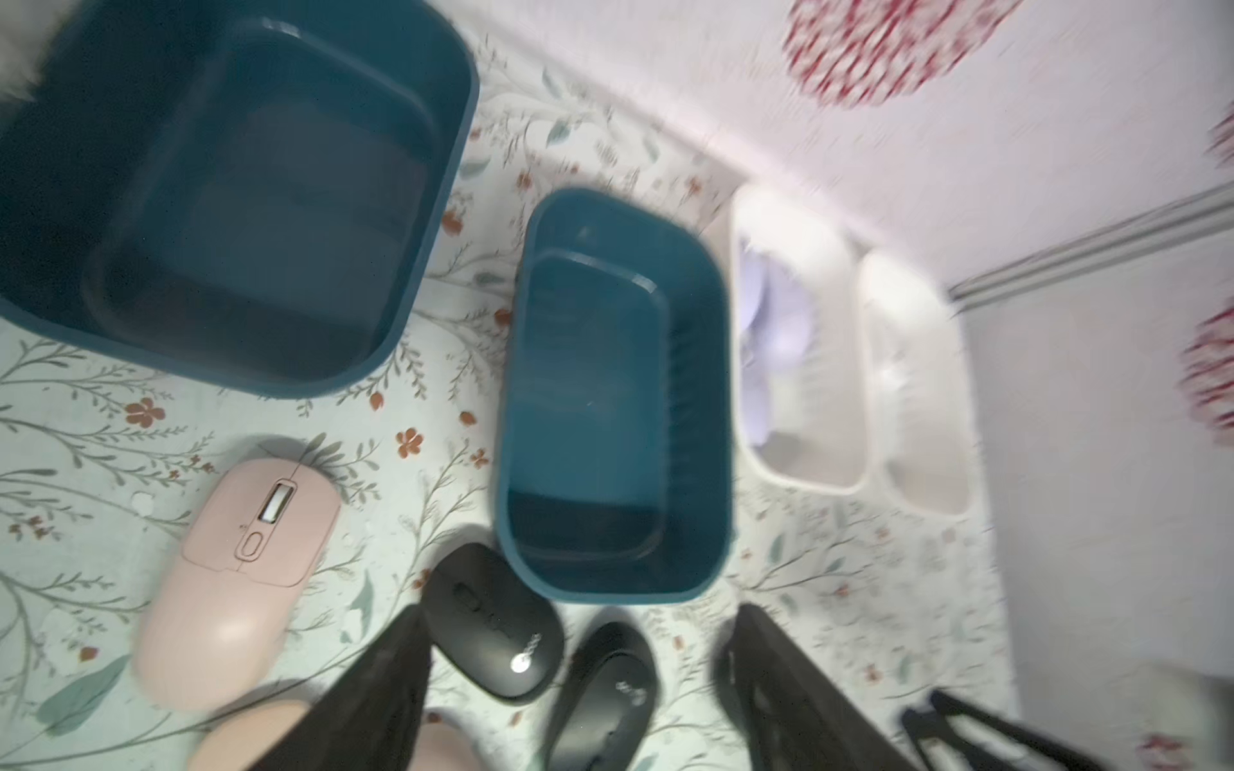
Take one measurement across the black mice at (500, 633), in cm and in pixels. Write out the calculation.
Physical size: about 9.4 cm
Edge pixels: (433, 568), (551, 682)
Size in pixels = sqrt((551 - 433)^2 + (682 - 568)^2) = 164 px
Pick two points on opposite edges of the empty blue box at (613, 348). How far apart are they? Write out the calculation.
Physical size: about 24.9 cm
Edge pixels: (612, 604), (615, 196)
Size in pixels = sqrt((615 - 612)^2 + (604 - 196)^2) = 408 px
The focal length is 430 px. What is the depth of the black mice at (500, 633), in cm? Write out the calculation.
Distance from the camera = focal length * physical size / size in pixels = 430 * 9.4 / 164 = 24.6 cm
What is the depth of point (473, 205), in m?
0.33
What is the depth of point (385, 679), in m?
0.08
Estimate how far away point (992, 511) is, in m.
0.60
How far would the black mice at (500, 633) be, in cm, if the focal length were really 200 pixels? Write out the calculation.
Distance from the camera = focal length * physical size / size in pixels = 200 * 9.4 / 164 = 11.5 cm
